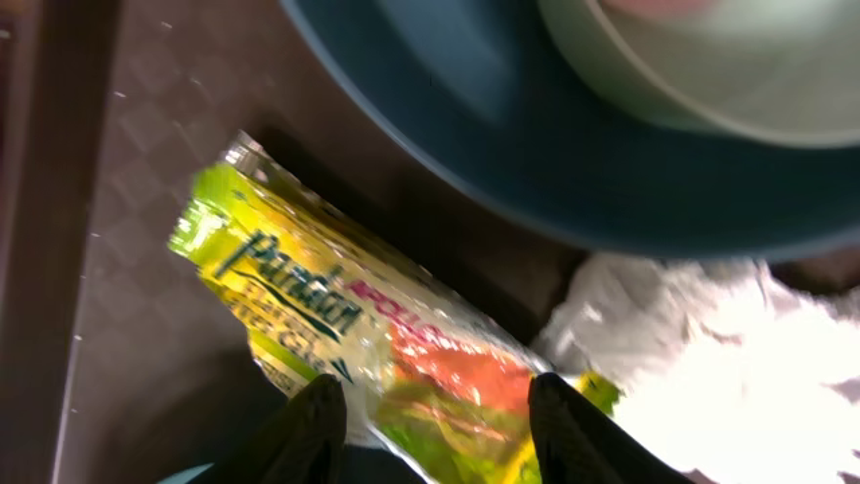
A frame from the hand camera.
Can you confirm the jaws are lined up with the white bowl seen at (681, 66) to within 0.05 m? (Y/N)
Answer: N.
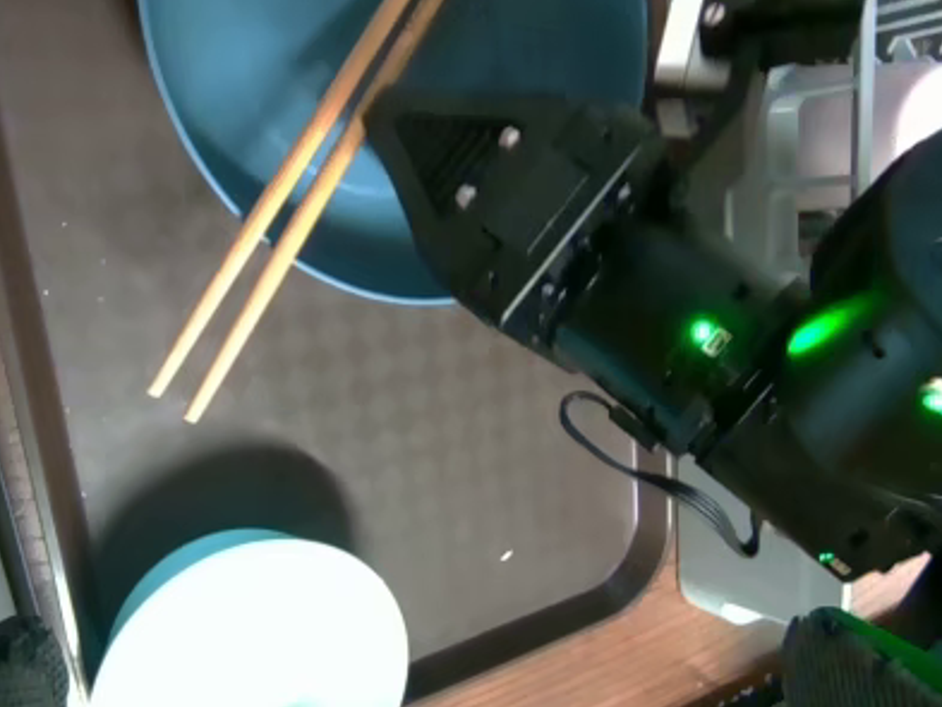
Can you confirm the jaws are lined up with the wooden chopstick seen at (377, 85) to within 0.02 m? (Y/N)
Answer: N.
